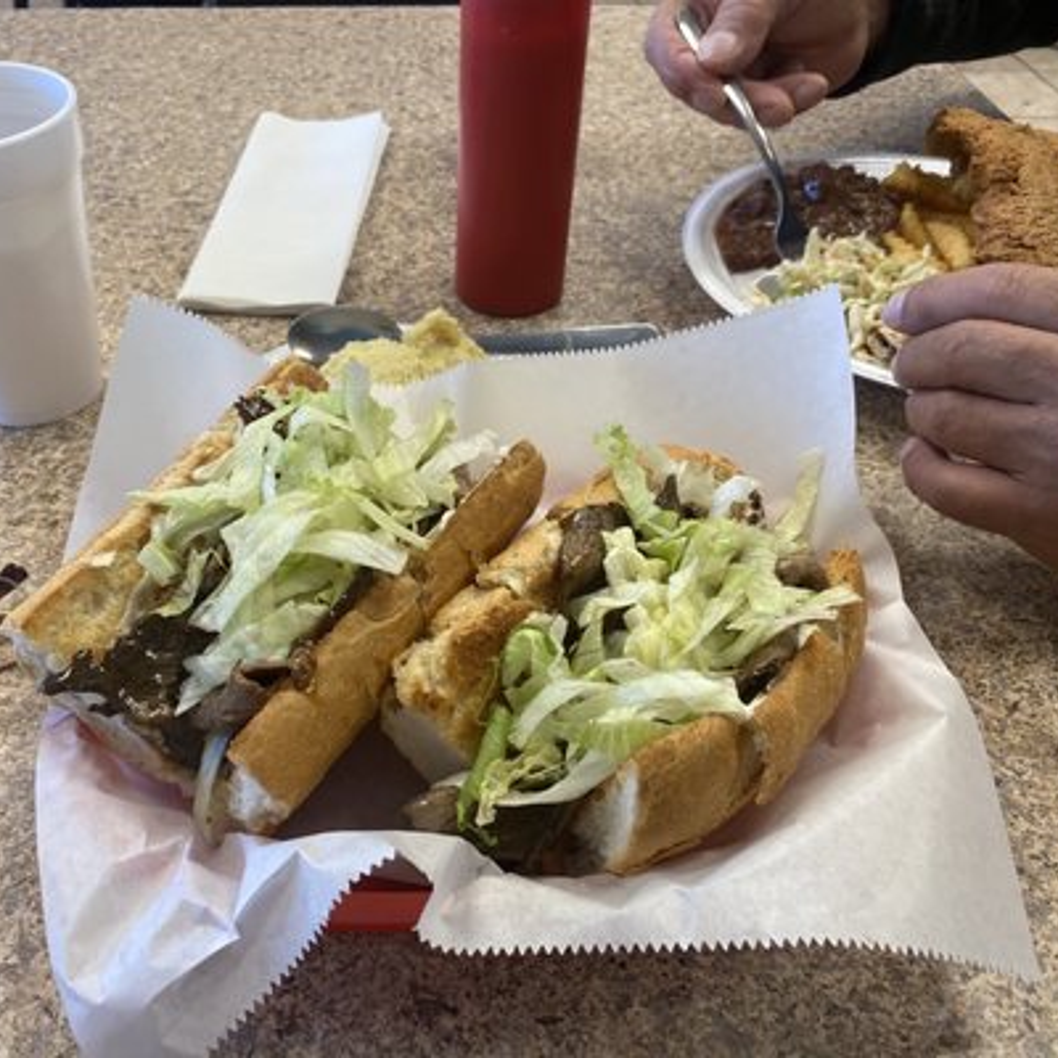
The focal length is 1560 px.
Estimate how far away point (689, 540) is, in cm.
53.6
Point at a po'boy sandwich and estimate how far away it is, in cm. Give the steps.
Location: (271, 588)
Edges: (96, 731), (488, 435)
Apparent size = sqrt((488 - 96)^2 + (731 - 435)^2) = 491 px
Physical size: about 16.2 cm
Depth = focal length * physical size / apparent size = 1560 * 16.2 / 491 = 51.5 cm
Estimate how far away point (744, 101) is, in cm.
75.1
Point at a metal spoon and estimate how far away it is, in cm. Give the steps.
Location: (495, 345)
Edges: (286, 331), (654, 337)
Apparent size = sqrt((654 - 286)^2 + (337 - 331)^2) = 368 px
Physical size: about 16.2 cm
Depth = focal length * physical size / apparent size = 1560 * 16.2 / 368 = 68.7 cm
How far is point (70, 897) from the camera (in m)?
0.459
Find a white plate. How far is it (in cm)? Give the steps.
Location: (747, 281)
Edges: (689, 263), (948, 170)
Apparent size = sqrt((948 - 689)^2 + (263 - 170)^2) = 275 px
Physical size: about 13.1 cm
Depth = focal length * physical size / apparent size = 1560 * 13.1 / 275 = 74.3 cm
